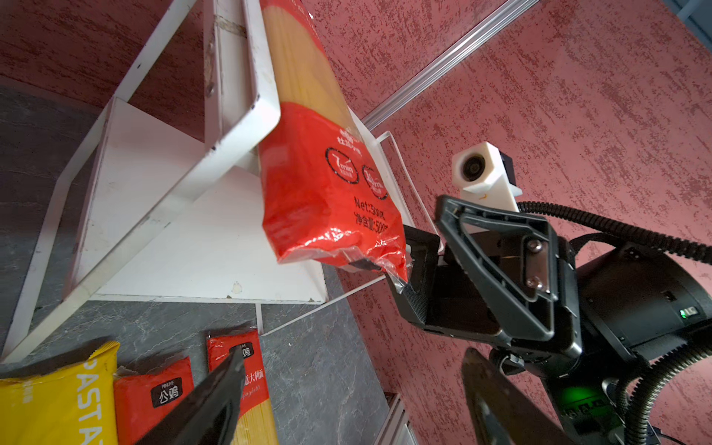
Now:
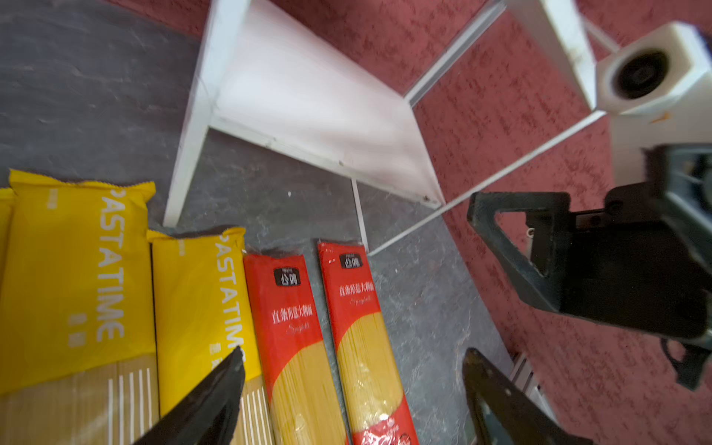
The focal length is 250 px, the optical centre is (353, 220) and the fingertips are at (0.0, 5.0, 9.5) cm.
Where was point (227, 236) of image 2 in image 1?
[94, 361]
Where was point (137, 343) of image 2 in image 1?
out of view
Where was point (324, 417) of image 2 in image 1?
out of view
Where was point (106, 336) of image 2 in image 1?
out of view
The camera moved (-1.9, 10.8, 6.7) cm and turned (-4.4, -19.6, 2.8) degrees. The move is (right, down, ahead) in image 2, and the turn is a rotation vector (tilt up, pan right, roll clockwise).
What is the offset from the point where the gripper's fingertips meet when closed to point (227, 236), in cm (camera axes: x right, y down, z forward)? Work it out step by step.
In image 1: (94, 361)
Lens distortion: small, but non-square pixels can throw off triangulation
Depth ≈ 27.8 cm
Right of the camera = (x - centre x) · depth / focal length = (227 - 353) · 27.8 / 250 = -14.0 cm
Down from the camera = (y - centre y) · depth / focal length = (236 - 220) · 27.8 / 250 = 1.8 cm
Offset = (right, down, depth) - fingertips = (-14.0, 1.8, 27.8) - (0.0, 5.0, 9.5) = (-14.0, -3.2, 18.3) cm
Would closing now pinch that exact spot? no
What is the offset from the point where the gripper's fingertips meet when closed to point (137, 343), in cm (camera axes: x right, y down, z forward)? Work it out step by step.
In image 1: out of view, so can't triangulate
Depth ≈ 19.9 cm
Right of the camera ≈ -17.3 cm
Down from the camera ≈ 9.2 cm
Offset = (right, down, depth) - fingertips = (-17.3, 9.2, 19.9) - (0.0, 5.0, 9.5) = (-17.3, 4.2, 10.4) cm
Would closing now pinch that exact spot? no
